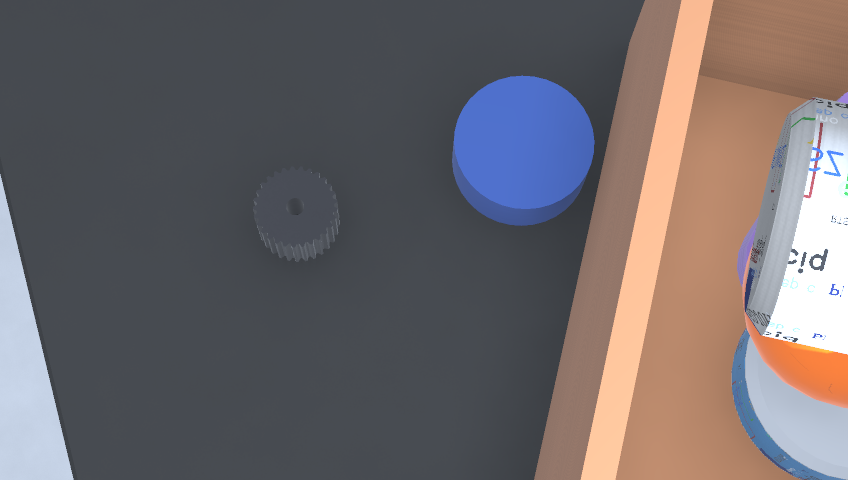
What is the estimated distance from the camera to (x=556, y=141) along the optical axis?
0.651 m

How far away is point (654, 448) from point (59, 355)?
0.249 m

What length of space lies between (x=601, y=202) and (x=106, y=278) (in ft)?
0.690

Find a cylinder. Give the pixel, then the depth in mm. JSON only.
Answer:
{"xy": [522, 150], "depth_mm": 650}

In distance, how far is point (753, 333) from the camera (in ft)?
1.791

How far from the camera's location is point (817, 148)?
44.5 centimetres

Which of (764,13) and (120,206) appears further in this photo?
(120,206)

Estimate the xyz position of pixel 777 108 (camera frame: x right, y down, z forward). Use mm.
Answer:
(154, -57, 680)

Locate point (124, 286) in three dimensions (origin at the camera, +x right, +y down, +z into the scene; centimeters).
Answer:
(-12.6, 2.0, 65.8)

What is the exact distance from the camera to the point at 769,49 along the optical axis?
25.27 inches

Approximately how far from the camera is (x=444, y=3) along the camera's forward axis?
0.694 m

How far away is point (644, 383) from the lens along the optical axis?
2.124 feet

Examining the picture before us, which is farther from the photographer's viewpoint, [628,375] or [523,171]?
[523,171]

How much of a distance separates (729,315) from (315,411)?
0.583 feet

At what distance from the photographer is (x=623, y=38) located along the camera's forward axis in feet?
2.266

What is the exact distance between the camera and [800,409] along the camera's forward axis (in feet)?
2.002

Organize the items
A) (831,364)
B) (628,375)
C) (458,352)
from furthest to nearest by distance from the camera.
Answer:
(458,352), (831,364), (628,375)

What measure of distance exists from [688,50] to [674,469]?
23.9 cm
